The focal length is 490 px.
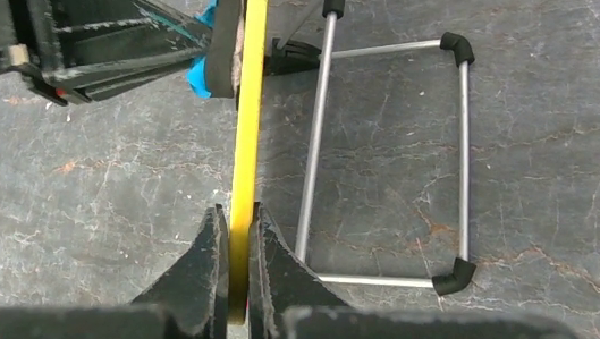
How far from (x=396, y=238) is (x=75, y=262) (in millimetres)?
292

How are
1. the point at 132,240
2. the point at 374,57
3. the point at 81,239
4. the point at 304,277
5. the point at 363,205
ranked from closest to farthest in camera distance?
the point at 304,277, the point at 363,205, the point at 374,57, the point at 132,240, the point at 81,239

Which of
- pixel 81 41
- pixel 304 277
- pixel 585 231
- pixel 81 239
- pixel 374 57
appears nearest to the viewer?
pixel 304 277

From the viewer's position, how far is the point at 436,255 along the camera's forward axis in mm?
290

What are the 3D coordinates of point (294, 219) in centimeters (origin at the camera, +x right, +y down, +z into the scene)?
(-0.5, 3.4, 33.7)

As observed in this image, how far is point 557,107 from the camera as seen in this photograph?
283 millimetres

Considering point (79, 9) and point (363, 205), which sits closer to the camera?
point (79, 9)

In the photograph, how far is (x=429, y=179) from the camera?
0.30 meters

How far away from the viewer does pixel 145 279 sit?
38.2cm

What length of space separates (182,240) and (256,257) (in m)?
0.29

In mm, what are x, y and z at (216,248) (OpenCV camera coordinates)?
(-18, 17, 105)

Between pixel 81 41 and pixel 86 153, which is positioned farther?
pixel 86 153

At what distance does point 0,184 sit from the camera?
20.39 inches

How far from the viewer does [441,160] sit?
0.30 metres

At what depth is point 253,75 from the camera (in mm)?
128

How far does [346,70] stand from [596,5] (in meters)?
0.15

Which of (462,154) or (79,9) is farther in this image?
(462,154)

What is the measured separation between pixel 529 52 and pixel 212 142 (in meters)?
0.23

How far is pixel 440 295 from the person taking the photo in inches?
10.97

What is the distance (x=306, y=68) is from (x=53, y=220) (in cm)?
29.0

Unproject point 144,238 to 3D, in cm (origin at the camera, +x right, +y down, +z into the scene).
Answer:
(-12.9, 5.7, 39.5)

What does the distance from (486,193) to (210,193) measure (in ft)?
0.64

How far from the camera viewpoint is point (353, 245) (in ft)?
1.03
